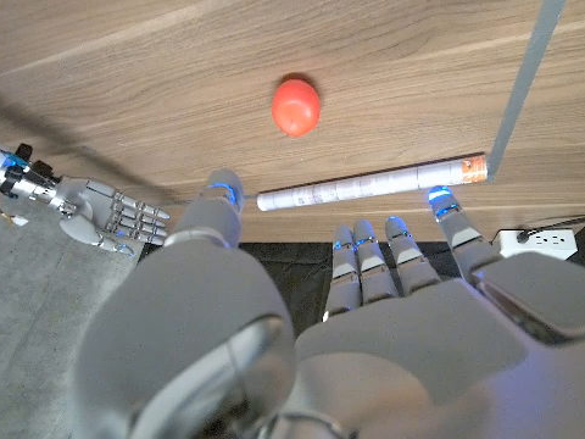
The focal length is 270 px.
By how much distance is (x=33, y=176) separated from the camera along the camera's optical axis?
500mm

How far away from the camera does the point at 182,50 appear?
0.369 metres

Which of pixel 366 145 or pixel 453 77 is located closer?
pixel 453 77

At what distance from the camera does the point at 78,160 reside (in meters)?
0.668

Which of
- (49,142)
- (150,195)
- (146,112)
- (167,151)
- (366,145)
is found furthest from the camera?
(150,195)

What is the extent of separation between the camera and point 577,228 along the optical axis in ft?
1.693

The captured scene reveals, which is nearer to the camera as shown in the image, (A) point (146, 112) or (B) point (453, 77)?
(B) point (453, 77)

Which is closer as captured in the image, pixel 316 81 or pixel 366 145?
pixel 316 81

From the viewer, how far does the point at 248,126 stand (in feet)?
1.508

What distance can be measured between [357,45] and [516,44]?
167 millimetres

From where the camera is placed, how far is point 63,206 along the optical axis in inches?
21.36

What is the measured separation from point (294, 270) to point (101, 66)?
624 mm

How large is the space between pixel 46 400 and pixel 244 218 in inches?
33.81

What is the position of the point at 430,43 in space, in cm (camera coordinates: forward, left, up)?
(28.9, -15.2, 17.7)

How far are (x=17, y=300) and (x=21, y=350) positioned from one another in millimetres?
140

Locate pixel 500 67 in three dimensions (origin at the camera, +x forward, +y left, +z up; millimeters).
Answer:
(291, -237, 159)

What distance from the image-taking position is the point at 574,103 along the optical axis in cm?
30.4

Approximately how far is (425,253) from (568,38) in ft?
1.815

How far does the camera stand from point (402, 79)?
0.331 metres

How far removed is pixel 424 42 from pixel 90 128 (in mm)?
579

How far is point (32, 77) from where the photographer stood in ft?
1.537

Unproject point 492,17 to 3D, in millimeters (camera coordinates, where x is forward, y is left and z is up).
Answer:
(255, -199, 183)

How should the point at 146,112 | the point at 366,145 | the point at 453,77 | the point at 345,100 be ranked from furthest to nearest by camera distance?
1. the point at 146,112
2. the point at 366,145
3. the point at 345,100
4. the point at 453,77
